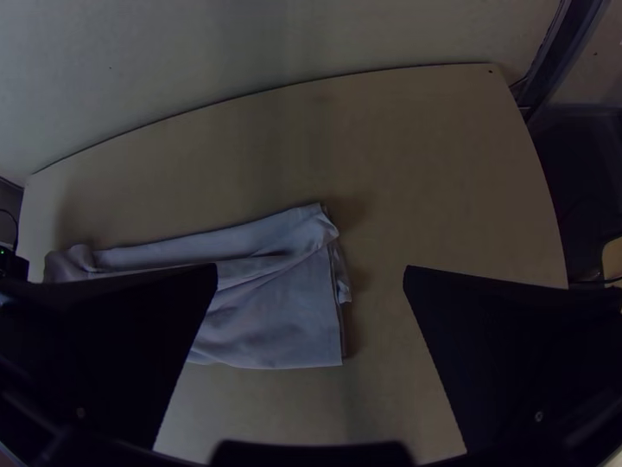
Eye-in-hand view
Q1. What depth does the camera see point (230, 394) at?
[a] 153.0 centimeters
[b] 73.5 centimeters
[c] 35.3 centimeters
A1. c

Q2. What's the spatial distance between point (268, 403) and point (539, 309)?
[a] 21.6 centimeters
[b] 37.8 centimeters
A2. b

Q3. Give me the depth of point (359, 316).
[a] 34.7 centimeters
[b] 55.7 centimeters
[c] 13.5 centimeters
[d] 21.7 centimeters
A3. a

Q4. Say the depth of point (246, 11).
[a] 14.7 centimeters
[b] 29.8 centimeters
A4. b

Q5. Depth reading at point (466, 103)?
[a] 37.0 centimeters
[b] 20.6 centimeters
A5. a

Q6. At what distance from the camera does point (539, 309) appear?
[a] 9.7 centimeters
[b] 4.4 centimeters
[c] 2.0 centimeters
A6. b

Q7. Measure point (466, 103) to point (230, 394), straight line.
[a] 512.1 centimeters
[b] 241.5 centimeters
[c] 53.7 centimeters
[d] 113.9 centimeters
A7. c

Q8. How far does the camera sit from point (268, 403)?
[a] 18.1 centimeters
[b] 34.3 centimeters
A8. b

